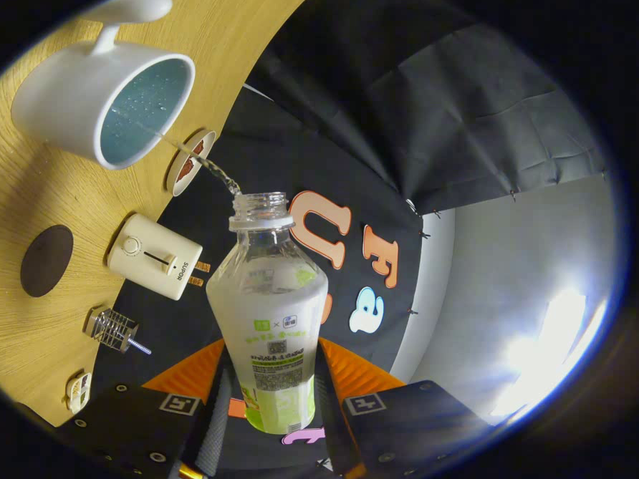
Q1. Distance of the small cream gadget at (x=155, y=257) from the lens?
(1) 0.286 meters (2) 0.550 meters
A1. 1

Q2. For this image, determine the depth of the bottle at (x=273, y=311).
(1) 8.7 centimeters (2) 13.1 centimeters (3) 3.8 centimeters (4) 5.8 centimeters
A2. 1

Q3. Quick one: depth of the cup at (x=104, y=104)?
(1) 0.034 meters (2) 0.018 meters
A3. 1

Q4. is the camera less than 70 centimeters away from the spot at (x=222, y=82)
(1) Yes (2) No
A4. 1

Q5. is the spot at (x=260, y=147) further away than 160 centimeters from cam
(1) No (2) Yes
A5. 1

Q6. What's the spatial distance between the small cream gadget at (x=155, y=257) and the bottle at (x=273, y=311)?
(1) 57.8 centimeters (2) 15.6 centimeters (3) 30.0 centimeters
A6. 3

